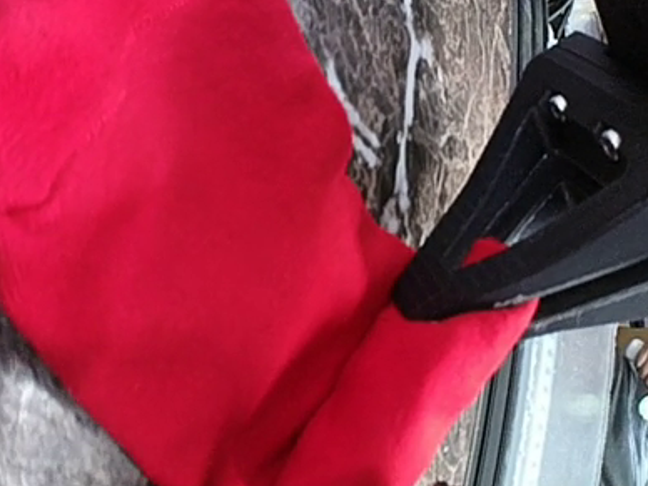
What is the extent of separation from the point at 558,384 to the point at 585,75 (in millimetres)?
264

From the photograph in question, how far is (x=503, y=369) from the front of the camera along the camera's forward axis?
0.250 metres

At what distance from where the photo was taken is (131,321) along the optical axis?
0.264 feet

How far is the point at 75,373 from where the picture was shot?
7.4cm

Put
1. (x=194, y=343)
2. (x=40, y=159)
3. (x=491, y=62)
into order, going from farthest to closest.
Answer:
(x=491, y=62) → (x=194, y=343) → (x=40, y=159)

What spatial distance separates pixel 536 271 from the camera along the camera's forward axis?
0.383ft

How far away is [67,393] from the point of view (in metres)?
0.076

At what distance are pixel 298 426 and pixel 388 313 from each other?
3.6 centimetres

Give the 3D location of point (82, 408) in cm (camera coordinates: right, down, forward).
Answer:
(-3.5, 2.5, 7.7)

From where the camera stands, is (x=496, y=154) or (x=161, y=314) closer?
(x=161, y=314)

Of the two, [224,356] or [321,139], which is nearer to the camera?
[224,356]

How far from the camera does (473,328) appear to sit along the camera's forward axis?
12.3 centimetres

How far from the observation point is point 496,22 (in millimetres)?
259

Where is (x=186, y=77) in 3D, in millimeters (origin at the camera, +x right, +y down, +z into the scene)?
(-22, -27, 88)

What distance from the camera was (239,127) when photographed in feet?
0.324

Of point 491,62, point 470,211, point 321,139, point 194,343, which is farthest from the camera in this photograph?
point 491,62

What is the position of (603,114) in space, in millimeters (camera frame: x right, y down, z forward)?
(65, -29, 120)

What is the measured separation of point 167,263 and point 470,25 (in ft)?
0.608

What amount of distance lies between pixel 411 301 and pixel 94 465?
0.263ft

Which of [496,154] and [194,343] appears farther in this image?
[496,154]

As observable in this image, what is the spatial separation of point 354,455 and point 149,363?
44mm

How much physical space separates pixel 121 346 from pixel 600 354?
54.7cm

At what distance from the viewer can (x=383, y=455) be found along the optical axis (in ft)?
0.338
